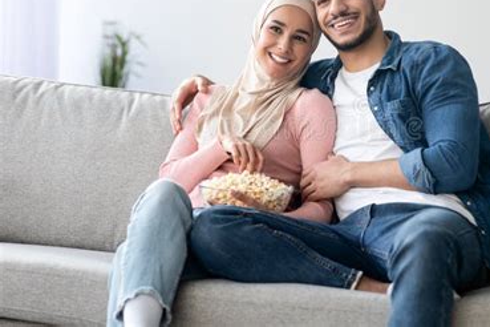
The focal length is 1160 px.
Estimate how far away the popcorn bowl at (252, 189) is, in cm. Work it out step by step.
Edges: (199, 185), (292, 195)
Physical span ≈ 21.9 cm
Span in pixels = √((292 - 199)² + (195 - 185)²) = 94 px
Depth = focal length × physical span / span in pixels = 1160 × 21.9 / 94 = 270.3 cm
